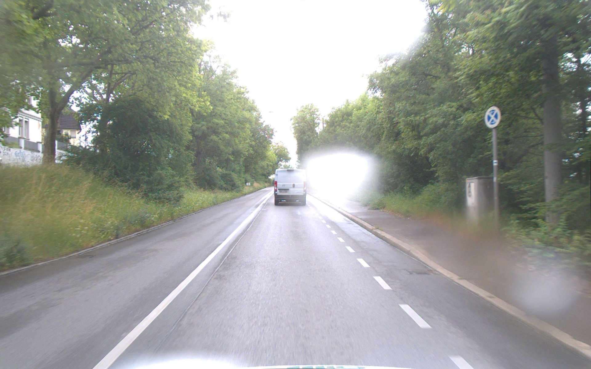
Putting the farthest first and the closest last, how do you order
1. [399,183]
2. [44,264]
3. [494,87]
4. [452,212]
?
[399,183]
[452,212]
[494,87]
[44,264]

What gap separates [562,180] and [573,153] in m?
1.38

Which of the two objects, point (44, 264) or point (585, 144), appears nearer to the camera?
point (585, 144)

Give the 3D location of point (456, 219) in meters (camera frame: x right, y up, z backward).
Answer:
(4.96, -1.16, -15.83)

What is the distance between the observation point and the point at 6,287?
25.8ft

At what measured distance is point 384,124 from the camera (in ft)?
94.2

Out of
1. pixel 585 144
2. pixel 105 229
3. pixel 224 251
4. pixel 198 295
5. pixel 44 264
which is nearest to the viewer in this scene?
pixel 198 295

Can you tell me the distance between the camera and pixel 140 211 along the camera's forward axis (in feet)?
57.9

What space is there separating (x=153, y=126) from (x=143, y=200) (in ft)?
16.5

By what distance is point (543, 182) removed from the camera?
11523mm

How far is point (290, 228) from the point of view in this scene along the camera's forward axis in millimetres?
16977

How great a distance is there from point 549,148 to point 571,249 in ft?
11.1

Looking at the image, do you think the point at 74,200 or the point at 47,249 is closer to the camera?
the point at 47,249

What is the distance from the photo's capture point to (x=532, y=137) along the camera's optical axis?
14656mm

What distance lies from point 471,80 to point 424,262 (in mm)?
4395

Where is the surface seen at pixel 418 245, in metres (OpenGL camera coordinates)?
(2.79, -1.43, -11.74)

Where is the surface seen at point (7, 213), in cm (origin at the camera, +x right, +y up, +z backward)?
(-729, -76, -1236)

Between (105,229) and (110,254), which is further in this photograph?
(105,229)

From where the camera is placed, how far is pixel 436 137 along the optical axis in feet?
49.1

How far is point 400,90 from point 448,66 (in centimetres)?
192

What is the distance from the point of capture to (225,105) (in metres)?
45.4

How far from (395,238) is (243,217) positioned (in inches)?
416

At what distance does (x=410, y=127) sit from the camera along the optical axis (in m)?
17.8
